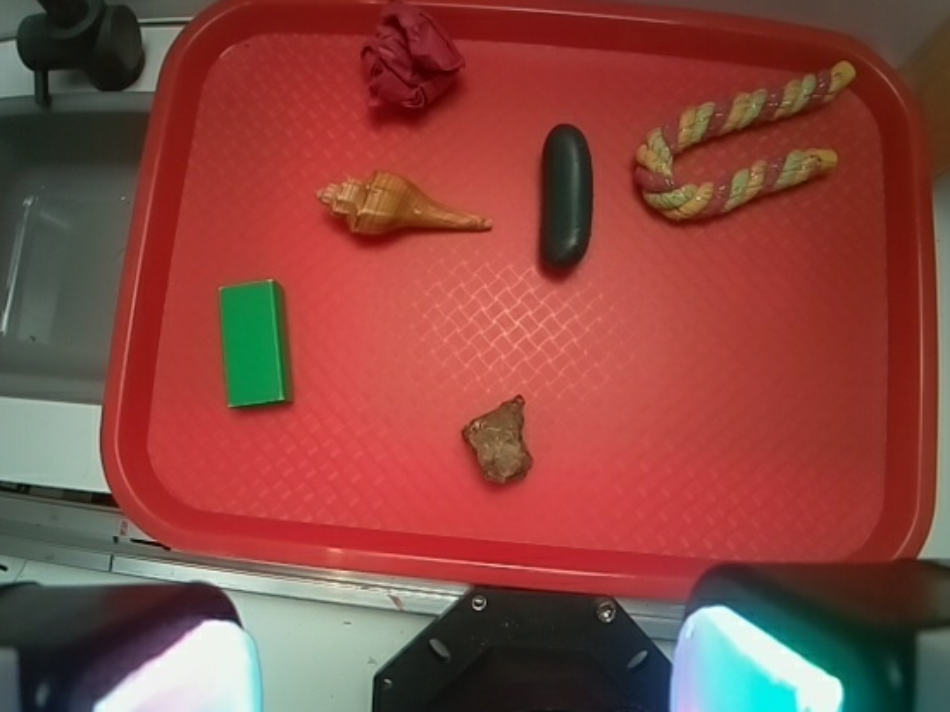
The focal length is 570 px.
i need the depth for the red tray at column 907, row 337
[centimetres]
28.5 centimetres or so.
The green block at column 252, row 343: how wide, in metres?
Maybe 0.035 metres.
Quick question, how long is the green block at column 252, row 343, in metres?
I'd put the green block at column 252, row 343 at 0.066 metres.
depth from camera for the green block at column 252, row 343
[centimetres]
The green block at column 252, row 343 sits about 30.0 centimetres away.
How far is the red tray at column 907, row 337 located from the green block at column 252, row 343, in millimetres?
The distance is about 348 millimetres.
